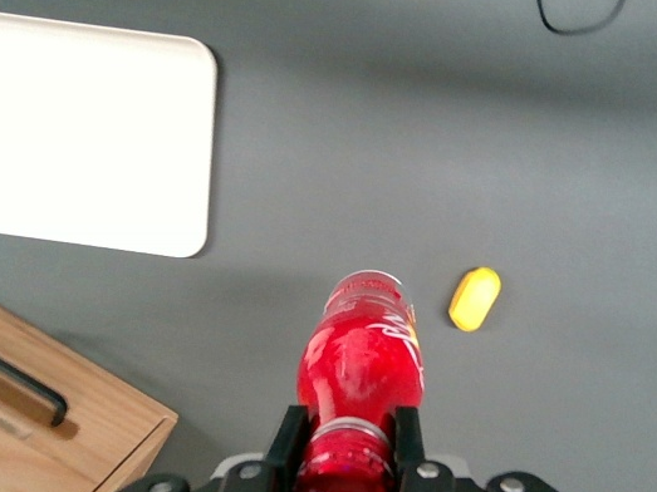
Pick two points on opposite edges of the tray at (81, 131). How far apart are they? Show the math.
True size ~ 27.1 cm
Edges: (71, 242), (100, 27)
Size in the image = sqrt((100 - 71)**2 + (242 - 27)**2) = 217 px
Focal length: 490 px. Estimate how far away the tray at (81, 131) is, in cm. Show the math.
Distance from the camera = focal length * true size / size in the image = 490 * 27.1 / 217 = 61.2 cm
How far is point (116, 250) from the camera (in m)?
0.64
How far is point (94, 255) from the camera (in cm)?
63.7
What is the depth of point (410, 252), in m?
0.62
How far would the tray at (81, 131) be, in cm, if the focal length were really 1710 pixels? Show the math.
Distance from the camera = focal length * true size / size in the image = 1710 * 27.1 / 217 = 213.6 cm
